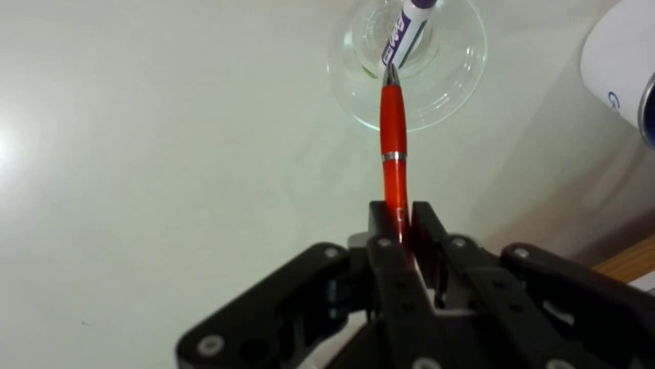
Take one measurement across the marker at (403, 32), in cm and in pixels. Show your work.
Physical size ≈ 1.6 cm
Edge pixels: (394, 27), (417, 39)
Size in the image = √((417 − 394)² + (39 − 27)²) = 26 px
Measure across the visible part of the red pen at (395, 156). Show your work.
Physical size ≈ 1.1 cm
Edge pixels: (381, 157), (406, 156)
Size in the image = √((406 − 381)² + (157 − 156)²) = 25 px
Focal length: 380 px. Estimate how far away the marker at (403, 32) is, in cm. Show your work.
Depth = focal length × physical size / size in the image = 380 × 1.6 / 26 = 23.4 cm
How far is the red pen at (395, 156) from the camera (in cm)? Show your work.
Depth = focal length × physical size / size in the image = 380 × 1.1 / 25 = 16.7 cm
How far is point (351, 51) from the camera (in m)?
0.290
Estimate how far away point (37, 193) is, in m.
0.387
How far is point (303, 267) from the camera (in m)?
0.112
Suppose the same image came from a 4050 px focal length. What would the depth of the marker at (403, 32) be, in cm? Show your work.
Depth = focal length × physical size / size in the image = 4050 × 1.6 / 26 = 249.2 cm
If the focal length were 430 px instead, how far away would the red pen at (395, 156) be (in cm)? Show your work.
Depth = focal length × physical size / size in the image = 430 × 1.1 / 25 = 18.9 cm
